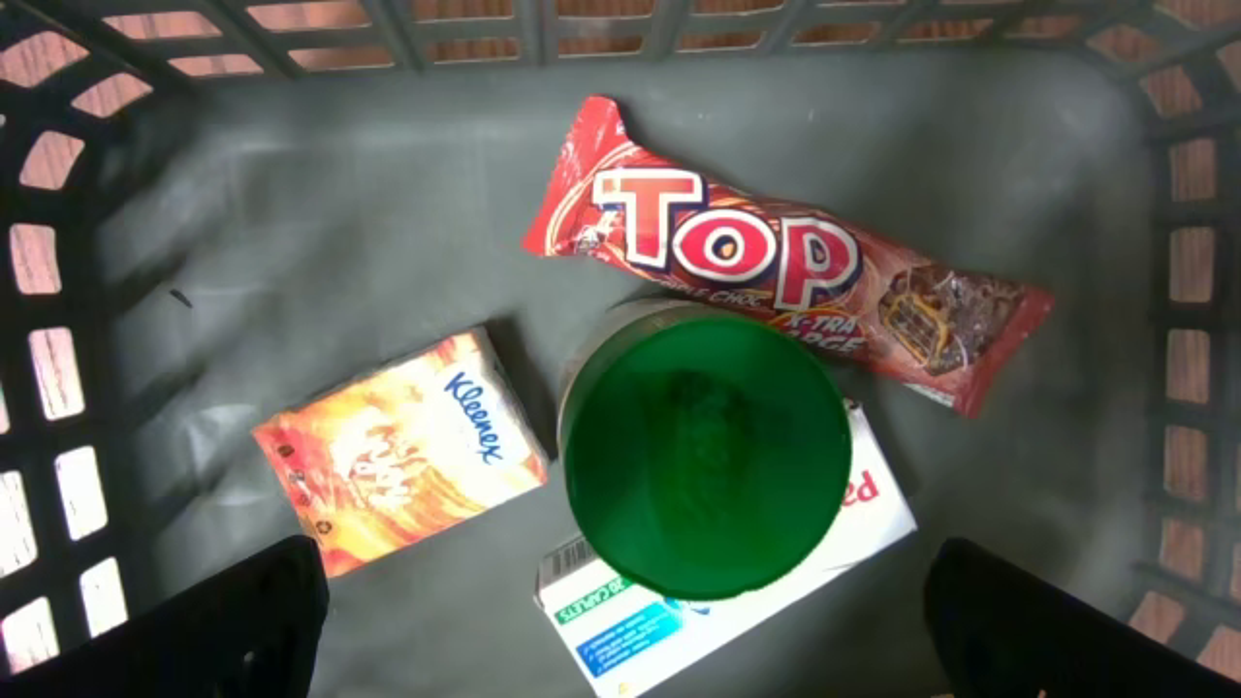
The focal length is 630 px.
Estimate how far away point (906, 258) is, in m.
0.213
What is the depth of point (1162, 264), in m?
0.224
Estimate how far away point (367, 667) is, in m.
0.223
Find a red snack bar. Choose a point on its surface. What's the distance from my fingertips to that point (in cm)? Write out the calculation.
Where the fingertips would meet: at (618, 572), depth ≈ 9.5 cm
Red snack bar: at (761, 254), depth ≈ 19.6 cm
Forward = object depth - fingertip depth = 19.6 - 9.5 = 10.1 cm
Right of the fingertips ≈ 4.3 cm
Down from the fingertips ≈ -6.3 cm
Total distance = sqrt(forward^2 + right^2 + down^2) = sqrt(10.1^2 + 4.3^2 + (-6.3)^2) = 12.7 cm
